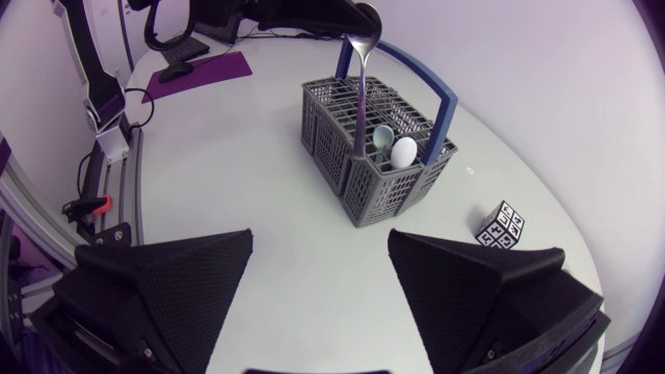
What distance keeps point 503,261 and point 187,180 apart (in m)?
0.416

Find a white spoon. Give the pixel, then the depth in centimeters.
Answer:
(404,153), 24.2 centimeters

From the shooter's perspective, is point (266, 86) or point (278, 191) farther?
point (266, 86)

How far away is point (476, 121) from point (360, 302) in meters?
0.639

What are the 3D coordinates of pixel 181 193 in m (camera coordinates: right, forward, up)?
(-0.231, 0.335, -0.030)

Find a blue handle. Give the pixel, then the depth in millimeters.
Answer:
[436,88], 211 millimeters

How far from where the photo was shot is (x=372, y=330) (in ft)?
0.768

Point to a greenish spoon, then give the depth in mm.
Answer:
(383,135), 266 mm

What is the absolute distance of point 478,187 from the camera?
0.414 m

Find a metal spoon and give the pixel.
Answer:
(361, 96)

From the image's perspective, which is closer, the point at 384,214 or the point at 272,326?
the point at 272,326

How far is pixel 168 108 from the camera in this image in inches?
19.40

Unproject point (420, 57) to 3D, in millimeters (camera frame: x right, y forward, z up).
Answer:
(354, 733, 428)

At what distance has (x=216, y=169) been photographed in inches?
14.85

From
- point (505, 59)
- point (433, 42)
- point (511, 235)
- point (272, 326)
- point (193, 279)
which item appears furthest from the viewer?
point (433, 42)

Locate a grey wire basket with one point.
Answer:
(363, 165)

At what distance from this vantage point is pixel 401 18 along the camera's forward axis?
2.351 ft

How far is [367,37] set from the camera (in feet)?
0.519

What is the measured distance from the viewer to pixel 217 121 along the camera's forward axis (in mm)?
467

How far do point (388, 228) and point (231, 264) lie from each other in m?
0.289

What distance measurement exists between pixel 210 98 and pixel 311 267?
0.482m

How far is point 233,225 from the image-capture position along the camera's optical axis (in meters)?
0.312
